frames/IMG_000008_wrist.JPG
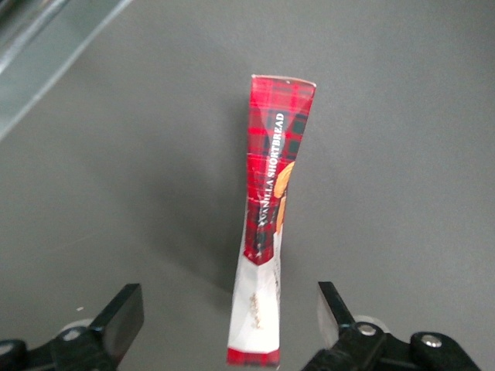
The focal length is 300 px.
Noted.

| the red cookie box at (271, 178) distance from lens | 0.195 m |
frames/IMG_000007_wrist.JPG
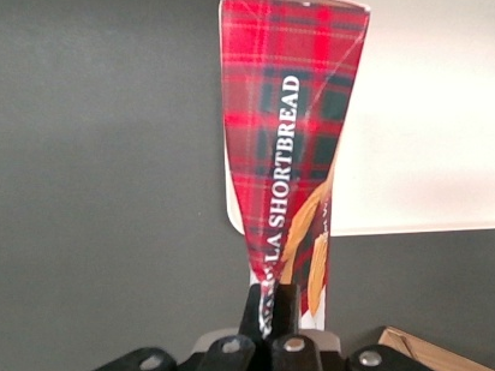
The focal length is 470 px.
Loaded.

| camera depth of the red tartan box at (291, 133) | 0.133 m |
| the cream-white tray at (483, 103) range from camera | 0.459 m |
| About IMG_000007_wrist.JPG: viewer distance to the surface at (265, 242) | 0.138 m |
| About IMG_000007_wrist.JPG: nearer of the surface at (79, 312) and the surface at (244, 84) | The surface at (244, 84) |
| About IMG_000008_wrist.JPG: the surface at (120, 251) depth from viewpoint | 0.321 m |
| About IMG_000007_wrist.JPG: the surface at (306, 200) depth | 0.137 m |
